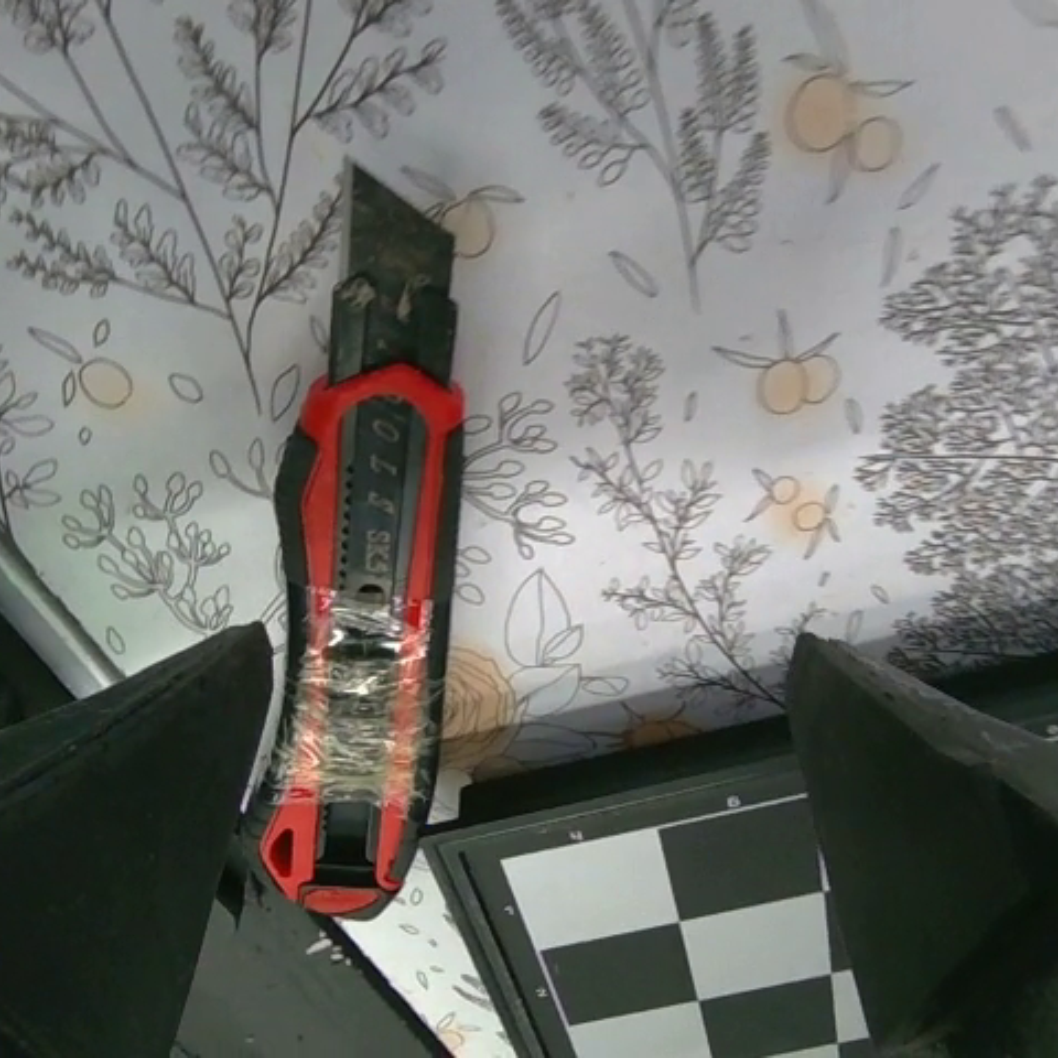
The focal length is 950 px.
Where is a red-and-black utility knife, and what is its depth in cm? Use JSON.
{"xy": [364, 494], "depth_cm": 16.3}
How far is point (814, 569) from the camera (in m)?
0.202
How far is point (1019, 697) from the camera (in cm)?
20.5
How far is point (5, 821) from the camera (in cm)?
7.9
